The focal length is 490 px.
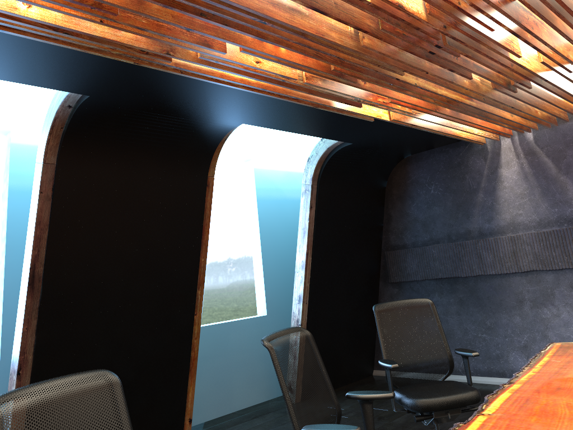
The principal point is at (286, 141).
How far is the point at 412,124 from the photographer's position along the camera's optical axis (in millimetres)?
5093

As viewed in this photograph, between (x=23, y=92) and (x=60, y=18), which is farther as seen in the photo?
(x=23, y=92)

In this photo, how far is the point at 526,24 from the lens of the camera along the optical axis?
3212 mm

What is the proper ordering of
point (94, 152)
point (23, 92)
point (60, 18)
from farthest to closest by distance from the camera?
1. point (23, 92)
2. point (94, 152)
3. point (60, 18)

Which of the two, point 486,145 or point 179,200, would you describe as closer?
point 179,200

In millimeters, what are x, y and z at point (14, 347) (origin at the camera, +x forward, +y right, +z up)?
(4051, -2243, -1705)

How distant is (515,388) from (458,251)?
13.3ft

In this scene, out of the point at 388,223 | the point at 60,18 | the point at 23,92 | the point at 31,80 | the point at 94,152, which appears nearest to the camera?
the point at 60,18

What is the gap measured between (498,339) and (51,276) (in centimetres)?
517

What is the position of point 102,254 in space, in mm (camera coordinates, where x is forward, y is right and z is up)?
(4412, -1653, -1017)

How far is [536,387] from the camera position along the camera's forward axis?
2634 mm

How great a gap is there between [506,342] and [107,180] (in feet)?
16.6

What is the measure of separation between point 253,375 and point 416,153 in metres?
3.79

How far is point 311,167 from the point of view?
6.40 meters

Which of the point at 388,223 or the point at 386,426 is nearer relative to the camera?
the point at 386,426

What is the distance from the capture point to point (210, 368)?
19.6 feet

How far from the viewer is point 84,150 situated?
427 centimetres

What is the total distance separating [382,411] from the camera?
5.40 m

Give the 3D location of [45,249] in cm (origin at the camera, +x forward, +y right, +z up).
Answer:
(409, -201, -91)

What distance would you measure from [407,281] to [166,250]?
149 inches

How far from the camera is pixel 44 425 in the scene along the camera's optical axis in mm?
1819

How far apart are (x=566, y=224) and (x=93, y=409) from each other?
546 centimetres

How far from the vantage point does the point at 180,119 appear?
14.9 feet
